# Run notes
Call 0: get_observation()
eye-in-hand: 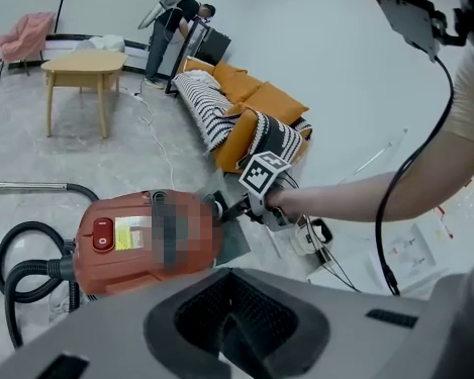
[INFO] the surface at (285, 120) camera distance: 109.2 cm
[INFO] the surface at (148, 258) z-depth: 20.5 cm
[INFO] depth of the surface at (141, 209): 25.0 cm
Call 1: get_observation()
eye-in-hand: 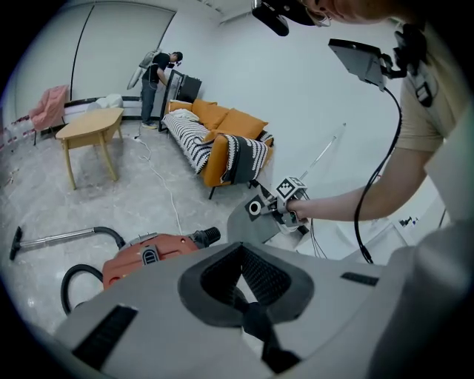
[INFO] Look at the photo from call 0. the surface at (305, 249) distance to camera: 98.3 cm
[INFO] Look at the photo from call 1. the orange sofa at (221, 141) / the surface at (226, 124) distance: 63.3 cm
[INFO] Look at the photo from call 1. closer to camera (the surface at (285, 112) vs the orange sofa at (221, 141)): the orange sofa at (221, 141)
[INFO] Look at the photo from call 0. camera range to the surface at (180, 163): 104.3 cm
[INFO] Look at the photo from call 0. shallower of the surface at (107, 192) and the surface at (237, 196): the surface at (107, 192)
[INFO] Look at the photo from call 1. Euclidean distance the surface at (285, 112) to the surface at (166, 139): 168.1 cm
